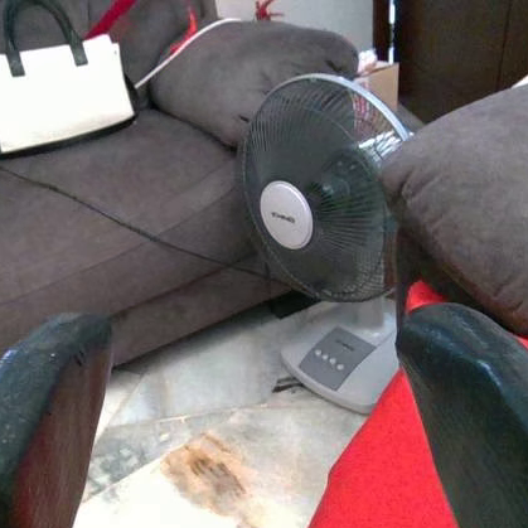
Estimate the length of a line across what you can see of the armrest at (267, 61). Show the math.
Actual size ~ 32.3 cm
Endpoints: (174, 116), (321, 30)
Size in pixels = sqrt((321 - 174)**2 + (116 - 30)**2) = 170 px
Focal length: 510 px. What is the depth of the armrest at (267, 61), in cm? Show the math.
Depth = focal length * actual size / size in pixels = 510 * 32.3 / 170 = 96.9 cm
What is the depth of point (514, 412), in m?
0.066
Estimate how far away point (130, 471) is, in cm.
88.7
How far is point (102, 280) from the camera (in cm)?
84.5
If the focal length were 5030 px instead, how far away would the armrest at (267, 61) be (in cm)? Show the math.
Depth = focal length * actual size / size in pixels = 5030 * 32.3 / 170 = 955.7 cm
